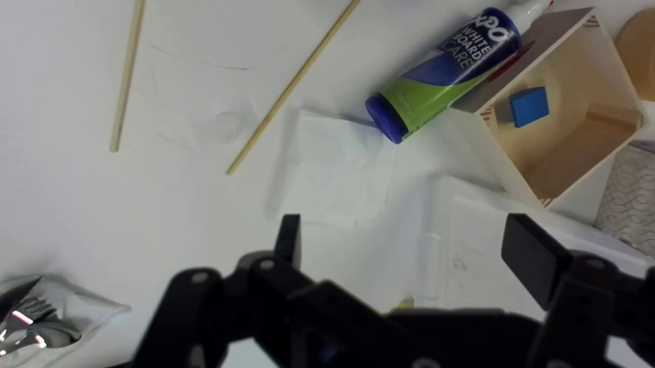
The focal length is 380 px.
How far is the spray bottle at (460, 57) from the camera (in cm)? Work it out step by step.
True size ≈ 4.9 cm
Edges: (446, 39), (479, 82)
Size in the image = √((479 - 446)² + (82 - 39)²) = 54 px
Distance from the camera = focal length · true size / size in the image = 380 · 4.9 / 54 = 34.5 cm
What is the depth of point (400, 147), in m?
0.391
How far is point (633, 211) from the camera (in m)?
0.429
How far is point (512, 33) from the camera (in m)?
0.322
